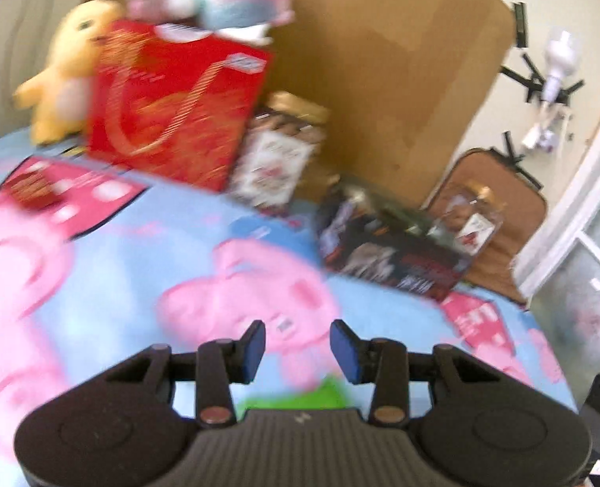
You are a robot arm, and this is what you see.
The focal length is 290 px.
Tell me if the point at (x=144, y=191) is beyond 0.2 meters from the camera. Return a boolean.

true

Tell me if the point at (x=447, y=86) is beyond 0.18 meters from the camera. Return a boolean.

true

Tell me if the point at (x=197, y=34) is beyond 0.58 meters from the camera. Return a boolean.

false

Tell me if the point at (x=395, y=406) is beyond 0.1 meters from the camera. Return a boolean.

false

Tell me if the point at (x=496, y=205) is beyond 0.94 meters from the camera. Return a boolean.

false

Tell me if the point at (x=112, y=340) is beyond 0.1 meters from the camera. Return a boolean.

true

